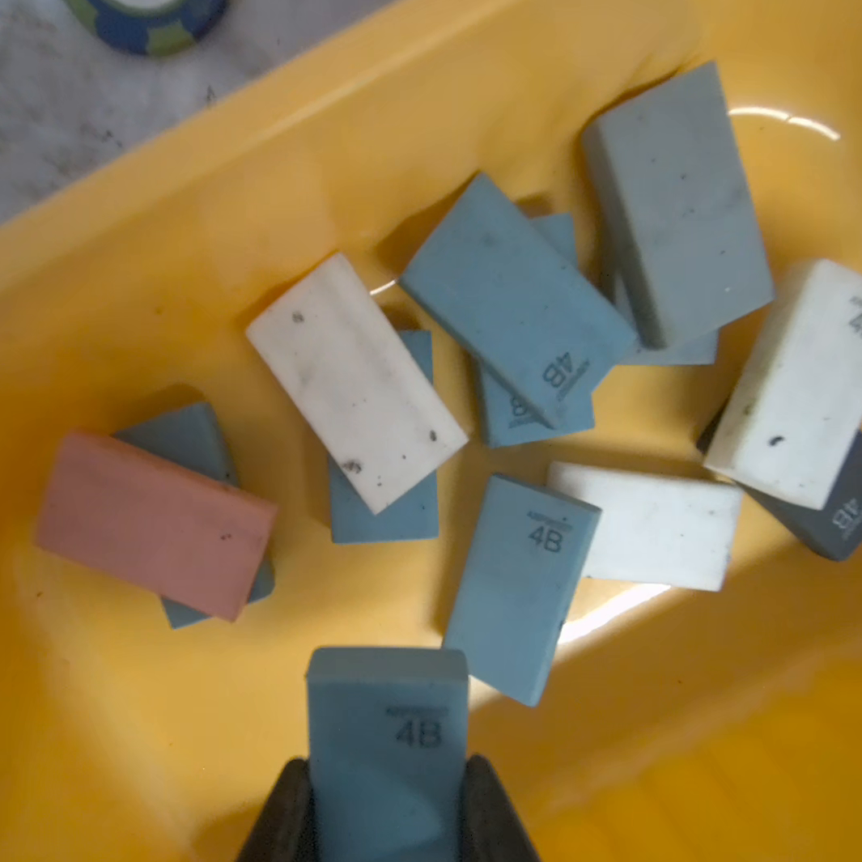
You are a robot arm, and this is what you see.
The blue-grey eraser at (515, 303) has a width of 3 cm.
Between the blue-grey eraser at (515, 303) and the blue eraser at (386, 694), the one closer to the camera is the blue eraser.
A ruler laid along the blue-grey eraser at (515, 303) would read about 4 cm.
The depth of the white eraser at (817, 361) is 12 cm.
